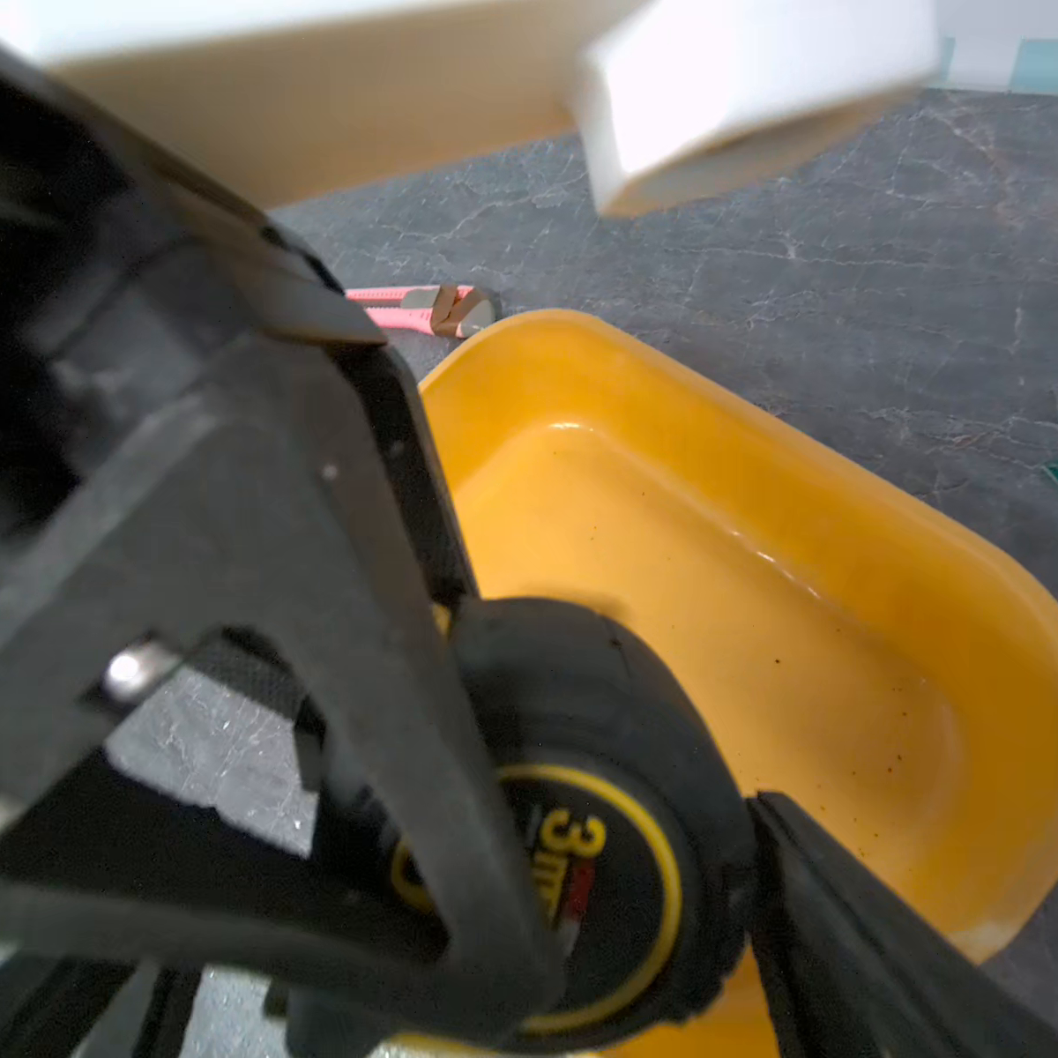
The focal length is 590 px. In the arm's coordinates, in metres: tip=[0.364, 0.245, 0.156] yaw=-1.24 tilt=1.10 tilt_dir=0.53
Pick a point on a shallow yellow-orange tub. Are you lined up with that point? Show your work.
Shallow yellow-orange tub: pixel (886, 670)
Where the gripper would land, going straight down: (633, 904)
Offset right in the image ≈ 0.100 m
Offset up in the image ≈ 0.065 m
Image right, in the arm's axes = (cos(yaw), sin(yaw)) = (cos(-1.24), sin(-1.24)) = (0.325, -0.946)
Image up, in the arm's axes = (-sin(yaw), cos(yaw)) = (0.946, 0.325)
Move = offset right · image right + offset up · image up = 0.100 · (0.325, -0.946) + 0.065 · (0.946, 0.325) = (0.094, -0.073) m
Target = tip + move = (0.364, 0.245) + (0.094, -0.073) = (0.458, 0.172) m
Length of the move = √(0.094² + (-0.073)²) = 0.119 m
Lined up (within 0.02 m)? 0.119 ≥ 0.02, so no
